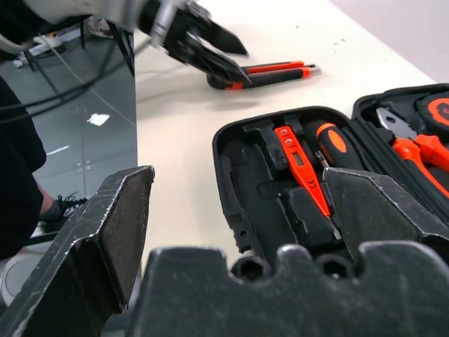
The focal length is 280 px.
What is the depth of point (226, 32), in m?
0.355
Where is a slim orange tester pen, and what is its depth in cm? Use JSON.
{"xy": [300, 165], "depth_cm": 24.9}
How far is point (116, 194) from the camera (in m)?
0.069
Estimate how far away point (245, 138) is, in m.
0.286
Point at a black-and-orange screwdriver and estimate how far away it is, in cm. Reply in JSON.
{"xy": [335, 140], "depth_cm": 25.9}
